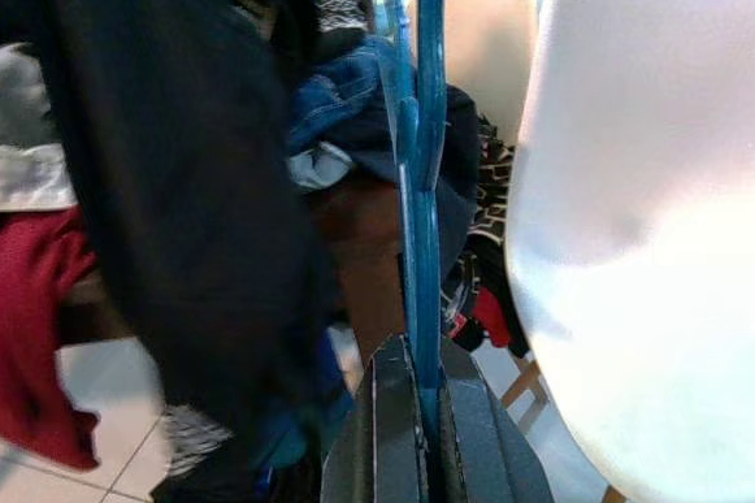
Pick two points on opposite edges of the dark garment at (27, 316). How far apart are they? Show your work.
Real size ≈ 15.9 cm
Opposite edges: (27, 213), (27, 447)
Size in the image = 447 - 213 = 234 px
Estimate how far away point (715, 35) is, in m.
0.531
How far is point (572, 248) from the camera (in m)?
0.640
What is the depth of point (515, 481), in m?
0.071
